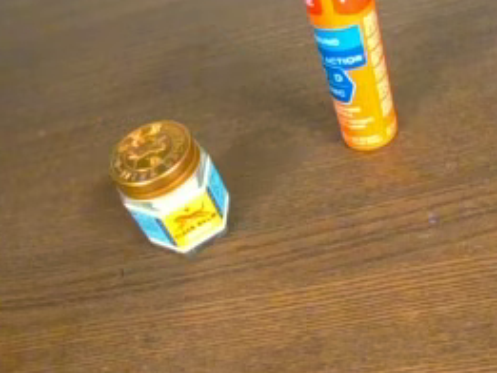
Ignore everything else; how wide is the container at (164, 172)? No need to be exact.
0.04m
Please estimate the real-world length of the container at (164, 172), taking its longest visible dimension. No need to be exact.
0.06m
